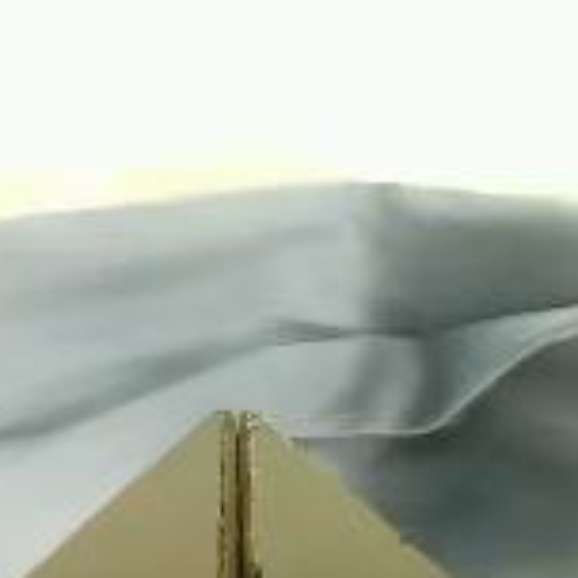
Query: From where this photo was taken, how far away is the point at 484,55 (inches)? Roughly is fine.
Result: 15in
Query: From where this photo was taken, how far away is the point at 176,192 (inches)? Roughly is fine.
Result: 12in
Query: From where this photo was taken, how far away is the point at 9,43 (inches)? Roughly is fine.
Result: 10in
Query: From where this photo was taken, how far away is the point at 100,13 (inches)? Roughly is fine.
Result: 10in
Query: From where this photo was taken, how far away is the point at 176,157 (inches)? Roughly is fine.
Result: 12in
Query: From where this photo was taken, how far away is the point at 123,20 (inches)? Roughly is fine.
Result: 10in
